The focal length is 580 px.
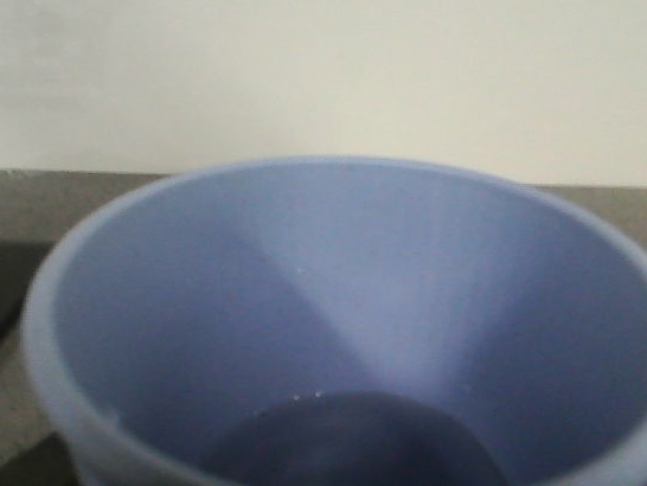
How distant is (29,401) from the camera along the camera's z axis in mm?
229

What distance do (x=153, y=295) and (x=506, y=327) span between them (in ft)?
0.22

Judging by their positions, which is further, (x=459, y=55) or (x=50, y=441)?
(x=459, y=55)

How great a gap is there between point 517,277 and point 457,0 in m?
0.29

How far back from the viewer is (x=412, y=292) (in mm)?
127

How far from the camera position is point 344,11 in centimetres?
35.3

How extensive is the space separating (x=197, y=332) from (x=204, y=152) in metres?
0.30

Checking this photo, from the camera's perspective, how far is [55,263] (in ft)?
0.27

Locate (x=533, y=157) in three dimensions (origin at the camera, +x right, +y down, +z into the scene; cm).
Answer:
(14.6, -5.9, 39.6)

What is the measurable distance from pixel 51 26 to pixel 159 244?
0.32 metres

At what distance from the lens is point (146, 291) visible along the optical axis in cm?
10.3

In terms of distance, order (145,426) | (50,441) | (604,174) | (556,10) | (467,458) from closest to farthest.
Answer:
(50,441) → (145,426) → (467,458) → (556,10) → (604,174)

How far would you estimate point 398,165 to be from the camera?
4.76 inches

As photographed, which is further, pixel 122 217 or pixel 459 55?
pixel 459 55

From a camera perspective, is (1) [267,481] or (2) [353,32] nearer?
(1) [267,481]

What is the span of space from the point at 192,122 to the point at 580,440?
344 mm

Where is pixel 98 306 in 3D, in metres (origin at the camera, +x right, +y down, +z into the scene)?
(-0.034, 0.010, 0.091)

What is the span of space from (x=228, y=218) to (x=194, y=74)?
28.5 centimetres

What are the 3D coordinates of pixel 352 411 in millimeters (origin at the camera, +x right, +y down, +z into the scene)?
(7, 39, 134)

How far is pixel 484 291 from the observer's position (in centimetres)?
11.7

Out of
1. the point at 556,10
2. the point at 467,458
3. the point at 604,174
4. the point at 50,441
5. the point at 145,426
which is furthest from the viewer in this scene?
the point at 604,174

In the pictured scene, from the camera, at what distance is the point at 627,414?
8.0cm

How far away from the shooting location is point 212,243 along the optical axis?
115 millimetres
